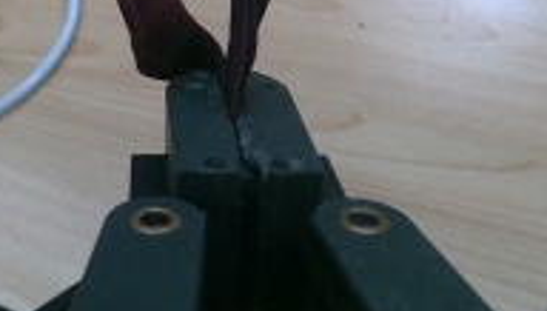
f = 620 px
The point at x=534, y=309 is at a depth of 22.1 cm.
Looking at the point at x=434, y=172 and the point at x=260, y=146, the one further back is the point at x=434, y=172.
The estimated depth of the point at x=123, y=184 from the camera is 23.3 cm.
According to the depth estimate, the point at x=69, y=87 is 25.4 cm from the camera.
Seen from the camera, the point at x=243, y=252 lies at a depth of 8.7 cm.
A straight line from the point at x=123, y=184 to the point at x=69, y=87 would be 5.4 cm long.
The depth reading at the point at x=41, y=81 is 25.2 cm.
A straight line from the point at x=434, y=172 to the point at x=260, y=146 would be 16.8 cm long.
